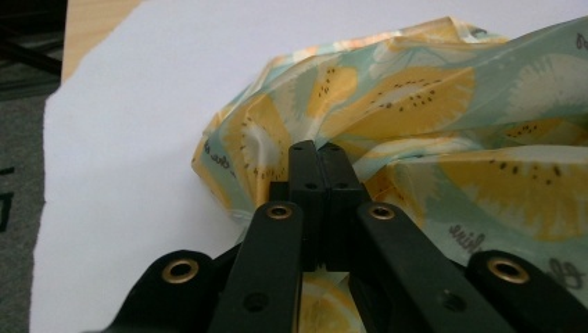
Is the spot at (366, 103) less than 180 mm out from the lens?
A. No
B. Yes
B
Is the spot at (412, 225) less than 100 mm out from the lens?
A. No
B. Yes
B
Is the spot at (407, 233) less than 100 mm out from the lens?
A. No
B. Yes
B
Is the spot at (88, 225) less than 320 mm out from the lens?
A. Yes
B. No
A
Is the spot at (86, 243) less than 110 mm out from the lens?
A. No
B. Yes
A
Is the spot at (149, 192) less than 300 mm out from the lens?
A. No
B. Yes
B
